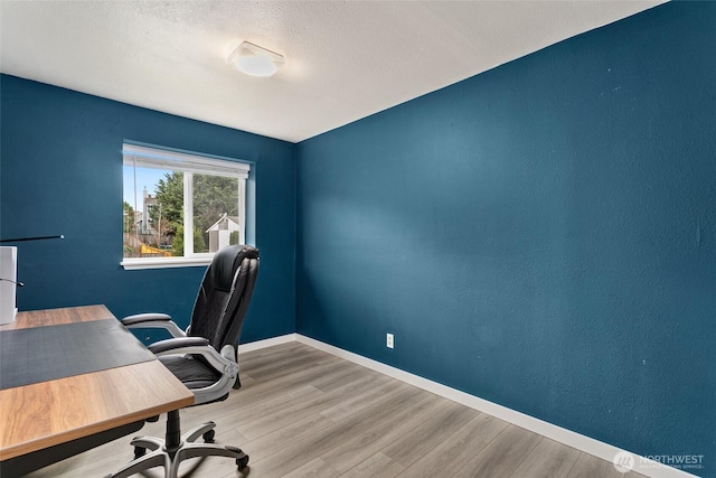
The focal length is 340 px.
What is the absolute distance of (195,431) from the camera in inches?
72.7

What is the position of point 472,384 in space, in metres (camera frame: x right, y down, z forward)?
(0.82, 1.05, 2.44)

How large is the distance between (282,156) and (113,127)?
1.60 metres

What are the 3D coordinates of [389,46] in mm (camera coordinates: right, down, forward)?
(192, -1157, 2041)

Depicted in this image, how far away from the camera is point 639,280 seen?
177 cm

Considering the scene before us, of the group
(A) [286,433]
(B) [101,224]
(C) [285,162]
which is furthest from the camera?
(C) [285,162]

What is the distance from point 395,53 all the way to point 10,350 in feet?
7.96

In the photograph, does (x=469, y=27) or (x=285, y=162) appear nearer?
(x=469, y=27)

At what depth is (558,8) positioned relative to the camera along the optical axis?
1.72m

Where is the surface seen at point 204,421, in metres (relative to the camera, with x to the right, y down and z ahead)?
(-1.01, 1.20, 2.23)

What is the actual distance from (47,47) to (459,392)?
137 inches

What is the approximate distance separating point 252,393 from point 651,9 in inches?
135

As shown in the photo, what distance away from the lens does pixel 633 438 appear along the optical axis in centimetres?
177

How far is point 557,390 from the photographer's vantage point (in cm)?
204

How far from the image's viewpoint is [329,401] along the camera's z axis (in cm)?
252

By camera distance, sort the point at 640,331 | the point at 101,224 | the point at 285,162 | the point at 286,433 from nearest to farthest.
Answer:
the point at 640,331 < the point at 286,433 < the point at 101,224 < the point at 285,162

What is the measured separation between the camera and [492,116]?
2332 millimetres

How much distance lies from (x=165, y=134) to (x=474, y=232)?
280 centimetres

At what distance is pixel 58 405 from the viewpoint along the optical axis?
943mm

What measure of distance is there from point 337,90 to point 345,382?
7.77ft

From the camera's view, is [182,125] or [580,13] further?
[182,125]

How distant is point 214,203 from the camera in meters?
3.54

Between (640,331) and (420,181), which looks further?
(420,181)
